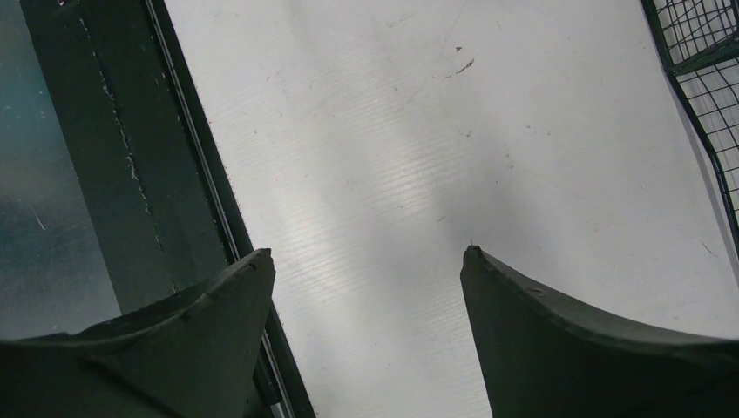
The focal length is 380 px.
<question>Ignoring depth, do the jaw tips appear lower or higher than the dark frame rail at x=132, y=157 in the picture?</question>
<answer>Lower.</answer>
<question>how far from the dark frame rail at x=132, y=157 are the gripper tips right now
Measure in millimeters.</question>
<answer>Approximately 328 mm.</answer>
